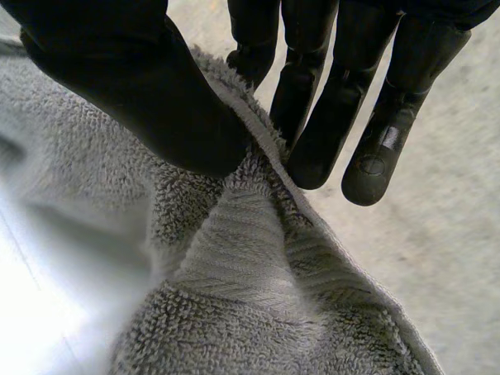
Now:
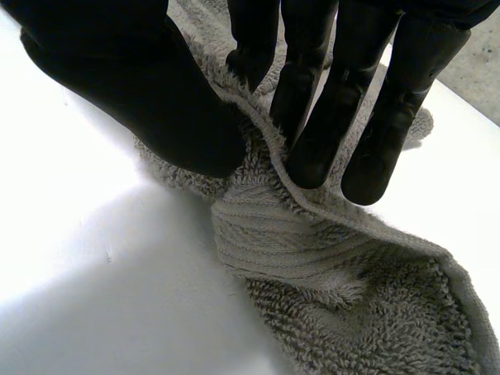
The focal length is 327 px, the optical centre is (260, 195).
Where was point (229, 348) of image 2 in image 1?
out of view
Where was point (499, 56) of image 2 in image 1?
[335, 195]
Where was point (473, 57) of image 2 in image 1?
[319, 190]
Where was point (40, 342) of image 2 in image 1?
out of view
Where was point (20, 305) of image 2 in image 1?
out of view
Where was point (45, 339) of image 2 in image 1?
out of view
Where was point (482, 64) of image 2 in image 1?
[324, 198]
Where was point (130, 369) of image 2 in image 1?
out of view
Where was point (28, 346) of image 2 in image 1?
out of view
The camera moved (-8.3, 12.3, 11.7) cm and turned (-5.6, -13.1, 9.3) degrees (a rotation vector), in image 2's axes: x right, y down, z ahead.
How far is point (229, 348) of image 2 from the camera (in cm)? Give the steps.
In image 1: out of view, so can't triangulate
Estimated depth ≈ 20.6 cm
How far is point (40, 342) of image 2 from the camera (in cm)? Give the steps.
In image 1: out of view, so can't triangulate
Estimated depth ≈ 18.1 cm
